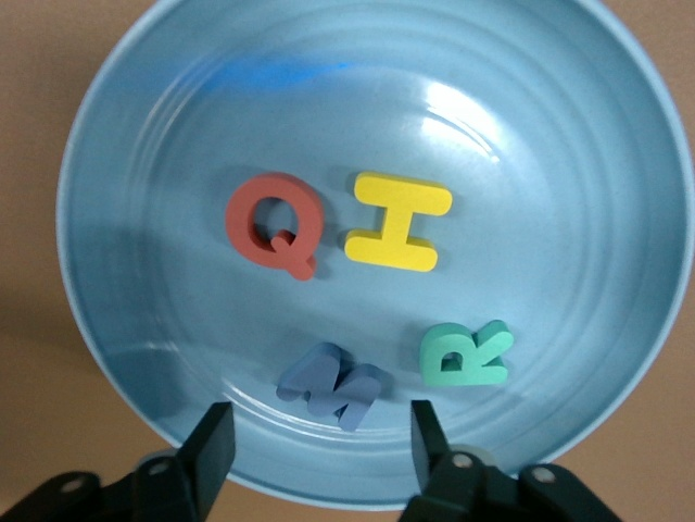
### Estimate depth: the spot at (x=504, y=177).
5.4 in

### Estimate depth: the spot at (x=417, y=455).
5.6 in

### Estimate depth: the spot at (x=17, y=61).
5.2 in

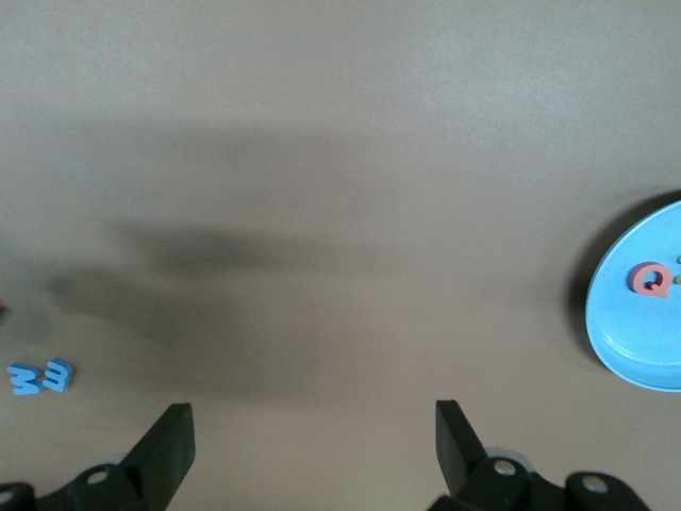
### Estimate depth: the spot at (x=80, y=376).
18.3 in

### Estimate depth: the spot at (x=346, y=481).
19.5 in

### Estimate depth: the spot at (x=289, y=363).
17.4 in

